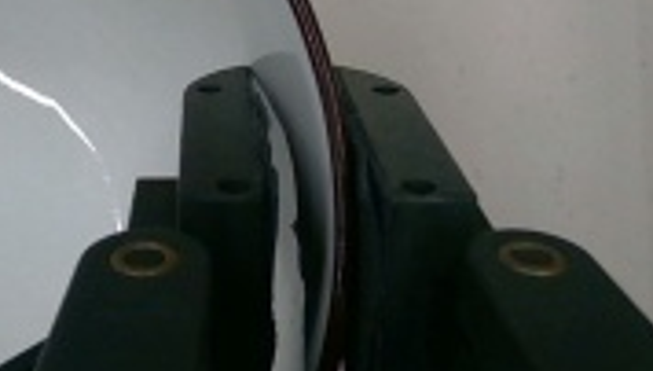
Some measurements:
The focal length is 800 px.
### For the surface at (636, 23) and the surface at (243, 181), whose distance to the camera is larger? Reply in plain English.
Farther: the surface at (636, 23)

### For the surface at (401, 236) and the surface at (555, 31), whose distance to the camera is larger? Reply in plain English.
Farther: the surface at (555, 31)

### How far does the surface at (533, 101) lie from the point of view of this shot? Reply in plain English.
Its depth is about 14.3 cm.

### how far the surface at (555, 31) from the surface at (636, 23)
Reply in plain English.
About 1.4 cm, straight-line.

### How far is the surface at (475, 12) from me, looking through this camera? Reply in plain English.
Its depth is about 14.4 cm.

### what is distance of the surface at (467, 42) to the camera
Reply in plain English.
14.3 cm, roughly.

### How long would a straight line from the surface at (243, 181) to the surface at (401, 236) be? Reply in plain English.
Somewhere around 1.7 cm.

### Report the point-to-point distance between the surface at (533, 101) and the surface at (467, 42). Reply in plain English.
It's about 1.5 cm.

